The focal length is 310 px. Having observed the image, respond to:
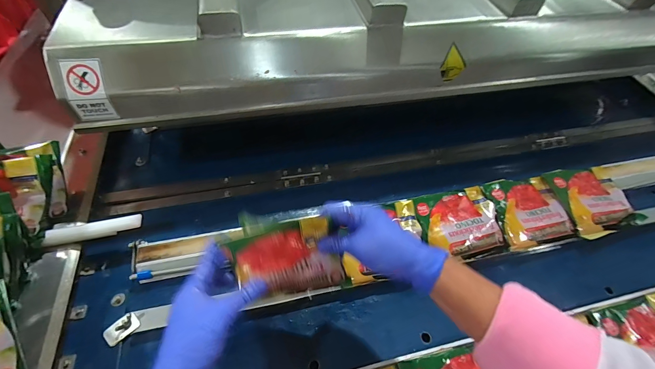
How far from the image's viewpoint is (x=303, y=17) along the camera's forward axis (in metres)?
0.488

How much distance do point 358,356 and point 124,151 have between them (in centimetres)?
54.5

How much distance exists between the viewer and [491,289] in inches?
11.78

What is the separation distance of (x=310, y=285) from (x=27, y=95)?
71.3 centimetres

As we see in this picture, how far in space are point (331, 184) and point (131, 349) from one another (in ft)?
1.279

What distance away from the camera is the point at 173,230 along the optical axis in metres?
0.506

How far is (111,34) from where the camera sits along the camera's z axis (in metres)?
0.432

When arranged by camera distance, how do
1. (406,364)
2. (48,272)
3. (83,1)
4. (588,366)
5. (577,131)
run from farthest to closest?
1. (577,131)
2. (83,1)
3. (48,272)
4. (406,364)
5. (588,366)

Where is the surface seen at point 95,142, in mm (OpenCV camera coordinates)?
(-431, -78, 574)

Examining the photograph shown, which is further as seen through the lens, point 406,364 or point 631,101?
point 631,101

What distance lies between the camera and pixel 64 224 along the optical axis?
46.8 cm

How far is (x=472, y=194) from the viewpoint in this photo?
0.557m

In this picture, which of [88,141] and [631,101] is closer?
[88,141]

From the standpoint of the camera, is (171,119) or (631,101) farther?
(631,101)

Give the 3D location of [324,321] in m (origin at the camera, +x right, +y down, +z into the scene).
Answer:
(-0.005, 0.196, 0.441)

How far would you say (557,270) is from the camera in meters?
0.515

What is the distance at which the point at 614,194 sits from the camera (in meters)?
0.573

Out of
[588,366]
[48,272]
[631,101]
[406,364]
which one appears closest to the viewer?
[588,366]

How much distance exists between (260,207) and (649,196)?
75.5cm

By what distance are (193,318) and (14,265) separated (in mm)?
292

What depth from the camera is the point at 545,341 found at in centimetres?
26.5

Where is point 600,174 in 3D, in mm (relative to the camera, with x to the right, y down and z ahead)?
(539, -19, 610)

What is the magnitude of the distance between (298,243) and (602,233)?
1.762 ft
